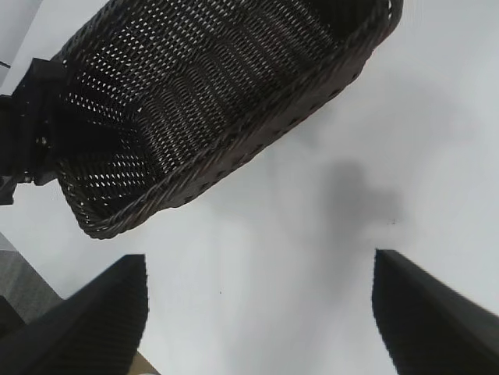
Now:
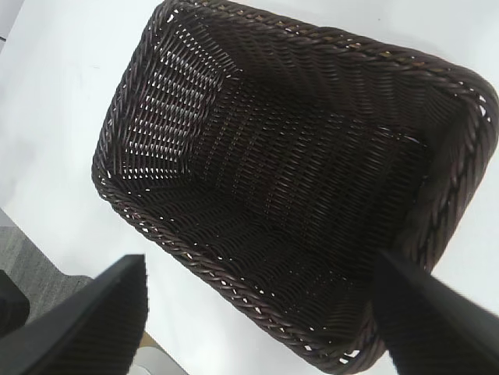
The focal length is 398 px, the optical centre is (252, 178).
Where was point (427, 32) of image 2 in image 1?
[418, 60]
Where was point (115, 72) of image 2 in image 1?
hidden
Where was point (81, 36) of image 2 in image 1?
hidden
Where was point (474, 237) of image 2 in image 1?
[469, 259]
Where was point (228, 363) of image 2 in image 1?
out of view
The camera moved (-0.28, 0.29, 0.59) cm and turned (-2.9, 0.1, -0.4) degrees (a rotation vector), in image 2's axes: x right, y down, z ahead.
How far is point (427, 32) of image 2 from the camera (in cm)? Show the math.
Match in image 1: (418, 60)
Lens distortion: small
Corrected for the turn = (418, 60) rotated by (2.9, -0.1, 0.4) degrees = (421, 39)
Shift in y = 39 − 32 = 7 px, too small to triangulate
Depth by eye ≈ 34.7 cm
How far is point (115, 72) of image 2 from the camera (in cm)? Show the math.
Match in image 1: hidden, so can't triangulate
Depth by eye ≈ 52.5 cm
